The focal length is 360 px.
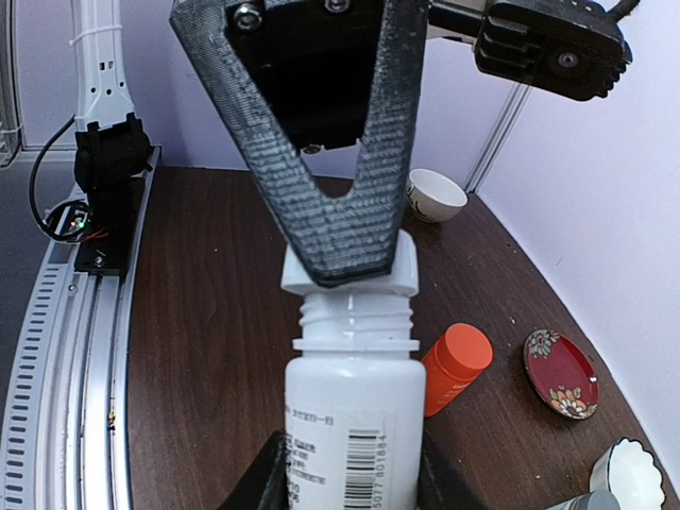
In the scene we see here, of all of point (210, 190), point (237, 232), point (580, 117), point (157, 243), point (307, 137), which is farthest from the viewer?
point (580, 117)

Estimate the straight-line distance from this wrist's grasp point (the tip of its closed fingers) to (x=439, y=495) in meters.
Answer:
0.04

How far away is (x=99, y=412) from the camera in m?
0.25

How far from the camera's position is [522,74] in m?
0.11

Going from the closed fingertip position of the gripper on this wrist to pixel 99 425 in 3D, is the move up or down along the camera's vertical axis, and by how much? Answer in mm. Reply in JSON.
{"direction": "down", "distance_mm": 99}

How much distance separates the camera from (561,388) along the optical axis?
1.413 feet

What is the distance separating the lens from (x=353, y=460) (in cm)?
6.1

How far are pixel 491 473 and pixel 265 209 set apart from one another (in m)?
0.47

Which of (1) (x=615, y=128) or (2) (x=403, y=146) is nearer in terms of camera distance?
(2) (x=403, y=146)

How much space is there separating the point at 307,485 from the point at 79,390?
320mm

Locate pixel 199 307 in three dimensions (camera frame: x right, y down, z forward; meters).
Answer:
(-0.162, 0.061, 0.376)

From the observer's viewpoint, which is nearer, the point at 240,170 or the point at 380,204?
the point at 380,204

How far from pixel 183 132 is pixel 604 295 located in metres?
0.82

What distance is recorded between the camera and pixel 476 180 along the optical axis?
856 millimetres

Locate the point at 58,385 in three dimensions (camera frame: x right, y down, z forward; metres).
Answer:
(-0.271, 0.125, 0.250)

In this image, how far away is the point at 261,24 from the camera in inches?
2.82

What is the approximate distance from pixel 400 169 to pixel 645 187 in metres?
0.67

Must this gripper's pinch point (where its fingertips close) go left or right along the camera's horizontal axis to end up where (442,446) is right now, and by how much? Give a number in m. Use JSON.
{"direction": "right", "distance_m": 0.101}

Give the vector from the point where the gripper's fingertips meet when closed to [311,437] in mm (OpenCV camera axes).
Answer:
(-8, -18, -27)

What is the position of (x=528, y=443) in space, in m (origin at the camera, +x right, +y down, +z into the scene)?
(0.224, 0.233, 0.359)

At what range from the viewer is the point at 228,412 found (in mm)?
301

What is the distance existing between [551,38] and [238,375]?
355mm

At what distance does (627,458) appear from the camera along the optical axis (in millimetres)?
334

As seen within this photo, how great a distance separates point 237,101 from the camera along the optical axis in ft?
0.22

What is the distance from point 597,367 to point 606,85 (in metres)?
0.59

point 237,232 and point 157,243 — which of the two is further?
point 237,232

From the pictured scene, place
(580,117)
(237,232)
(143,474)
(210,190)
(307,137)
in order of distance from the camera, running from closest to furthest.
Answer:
(307,137) → (143,474) → (237,232) → (210,190) → (580,117)
